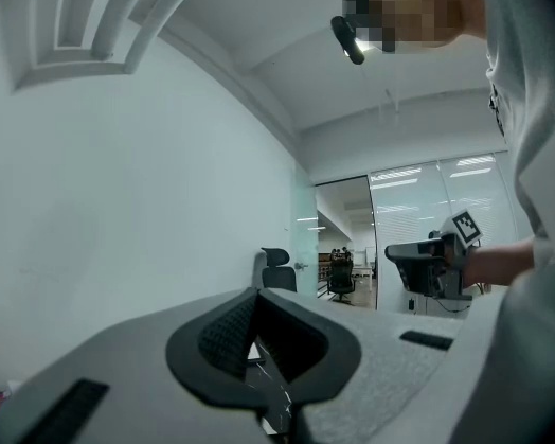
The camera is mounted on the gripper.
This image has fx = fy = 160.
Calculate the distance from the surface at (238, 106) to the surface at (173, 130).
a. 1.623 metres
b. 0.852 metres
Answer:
b
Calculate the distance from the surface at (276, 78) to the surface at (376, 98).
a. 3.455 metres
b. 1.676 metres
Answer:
b
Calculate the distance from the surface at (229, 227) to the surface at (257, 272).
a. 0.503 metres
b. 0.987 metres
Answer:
a
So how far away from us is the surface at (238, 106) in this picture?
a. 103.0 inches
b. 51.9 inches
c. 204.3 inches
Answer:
b
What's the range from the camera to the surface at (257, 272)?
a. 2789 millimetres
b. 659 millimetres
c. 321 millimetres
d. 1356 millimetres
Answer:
d
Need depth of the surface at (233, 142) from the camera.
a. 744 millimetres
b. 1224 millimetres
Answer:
b
